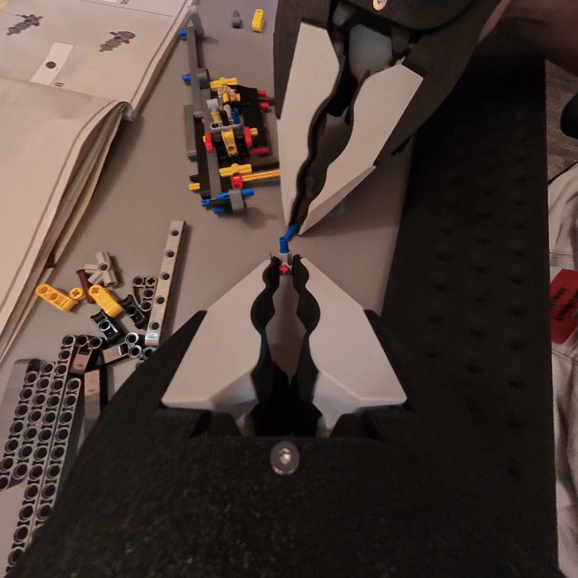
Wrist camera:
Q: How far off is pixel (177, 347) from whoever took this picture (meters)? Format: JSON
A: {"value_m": 0.079}
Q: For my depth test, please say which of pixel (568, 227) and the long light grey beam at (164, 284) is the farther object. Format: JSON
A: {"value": "pixel (568, 227)"}
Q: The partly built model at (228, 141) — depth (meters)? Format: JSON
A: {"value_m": 0.175}
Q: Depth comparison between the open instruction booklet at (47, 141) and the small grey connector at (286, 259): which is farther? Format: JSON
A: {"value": "open instruction booklet"}
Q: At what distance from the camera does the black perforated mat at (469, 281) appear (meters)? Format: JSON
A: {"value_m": 0.153}
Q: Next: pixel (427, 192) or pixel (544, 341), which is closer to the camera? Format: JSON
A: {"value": "pixel (544, 341)"}
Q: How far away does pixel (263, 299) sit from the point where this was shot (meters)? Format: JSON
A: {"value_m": 0.103}
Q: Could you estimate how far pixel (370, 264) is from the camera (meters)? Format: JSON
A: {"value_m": 0.176}
